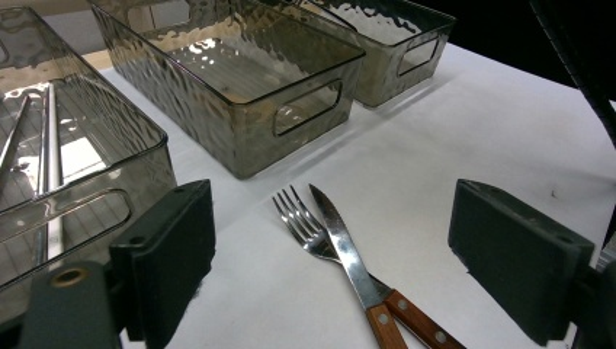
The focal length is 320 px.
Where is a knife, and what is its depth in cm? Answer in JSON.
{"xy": [381, 300], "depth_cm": 20.0}
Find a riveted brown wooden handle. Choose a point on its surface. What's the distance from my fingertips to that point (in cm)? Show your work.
Where the fingertips would meet: at (334, 195), depth: about 11.4 cm
Riveted brown wooden handle: at (388, 333), depth: about 18.2 cm
Forward = object depth - fingertip depth = 18.2 - 11.4 = 6.8 cm
Right of the fingertips: about 3.7 cm
Down from the fingertips: about 8.5 cm
Total distance = sqrt(forward^2 + right^2 + down^2) = sqrt(6.8^2 + 3.7^2 + 8.5^2) = 11.5 cm
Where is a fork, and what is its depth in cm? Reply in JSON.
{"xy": [307, 229], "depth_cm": 23.9}
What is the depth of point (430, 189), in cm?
28.4
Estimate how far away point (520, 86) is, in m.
0.447
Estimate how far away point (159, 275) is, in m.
0.065
